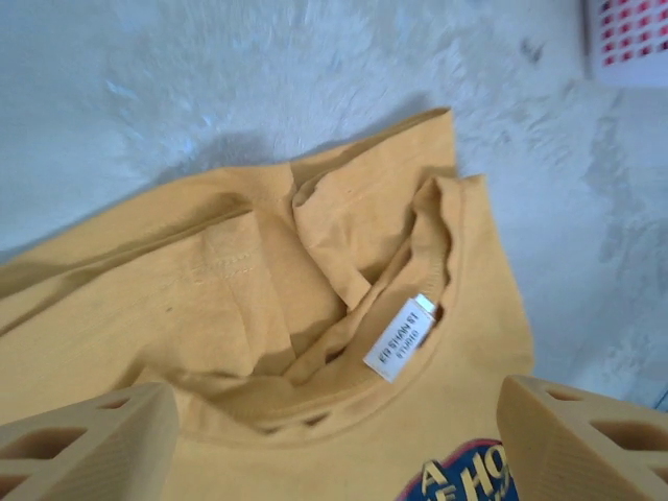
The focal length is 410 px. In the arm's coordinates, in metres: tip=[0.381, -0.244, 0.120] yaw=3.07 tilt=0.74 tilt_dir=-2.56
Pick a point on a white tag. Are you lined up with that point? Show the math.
White tag: pixel (400, 339)
Going straight down, the gripper lands at: (203, 325)
Error right in the image ≈ 0.088 m
Error up in the image ≈ -0.013 m
Image right, in the arm's axes = (cos(yaw), sin(yaw)) = (cos(3.07), sin(3.07)) = (-0.997, 0.072)
Image up, in the arm's axes = (-sin(yaw), cos(yaw)) = (-0.072, -0.997)
Move = error right × image right + error up × image up = 0.088 × (-0.997, 0.072) + (-0.013) × (-0.072, -0.997) = (-0.087, 0.019) m
Goal = tip + move = (0.381, -0.244) + (-0.087, 0.019) = (0.294, -0.225) m
Length of the move = √((-0.087)² + 0.019²) = 0.089 m
Lined up (within 0.02 m)? 0.089 ≥ 0.02, so no
